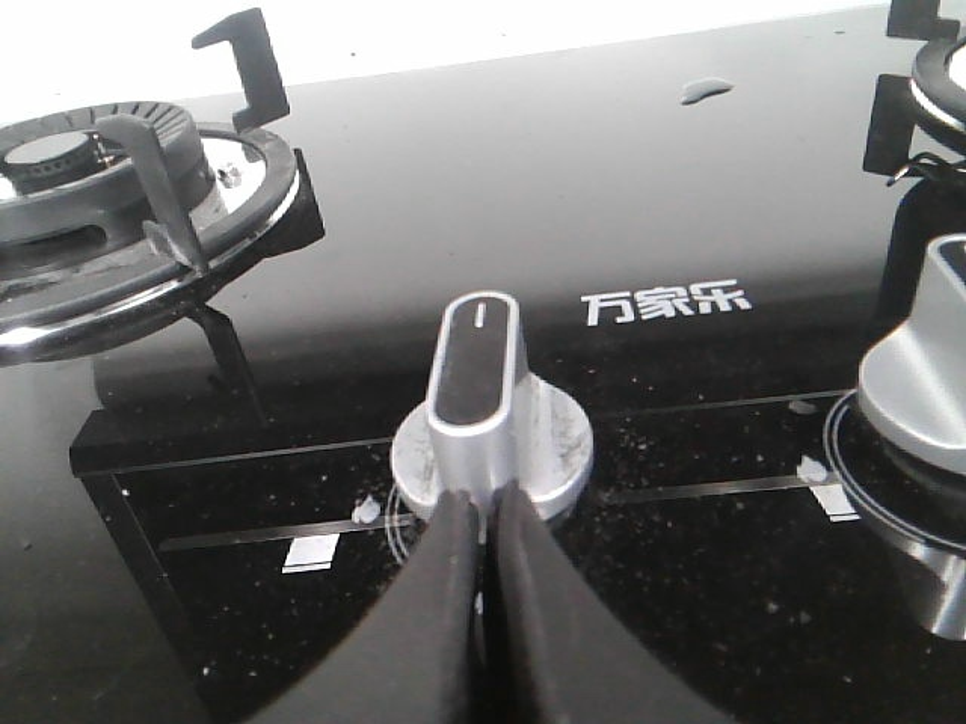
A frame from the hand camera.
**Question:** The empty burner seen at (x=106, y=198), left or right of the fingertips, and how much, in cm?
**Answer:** Left 13.9 centimeters.

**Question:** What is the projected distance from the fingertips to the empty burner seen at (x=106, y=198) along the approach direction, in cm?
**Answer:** Roughly 18.7 centimeters.

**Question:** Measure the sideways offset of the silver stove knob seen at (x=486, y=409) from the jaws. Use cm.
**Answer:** Right 0.1 centimeters.

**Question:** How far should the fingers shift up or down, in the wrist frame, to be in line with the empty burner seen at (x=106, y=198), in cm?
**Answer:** Up 2.0 centimeters.

